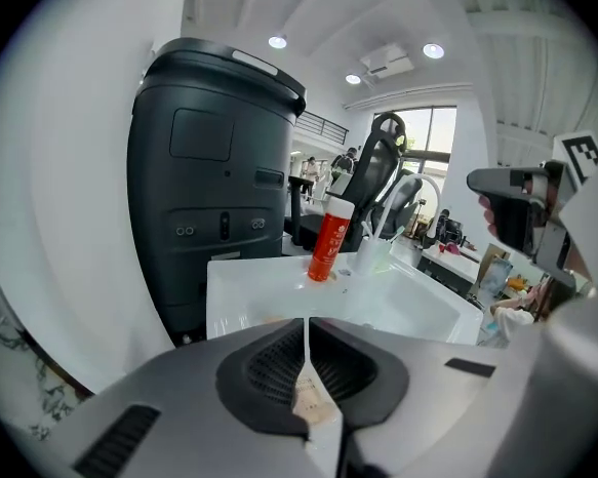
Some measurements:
- Any idea how far the red bottle at 331,243 is from the spot at 282,316, in mm?
= 191
- Estimate the distance from the camera to the spot at 173,252. In mm, please.
= 375
- Tell me the distance from the viewpoint to the red bottle at 331,243. In mm, please.
= 348
- Give the depth of the spot at 251,288 relative to the camera. In mm, please.
= 312
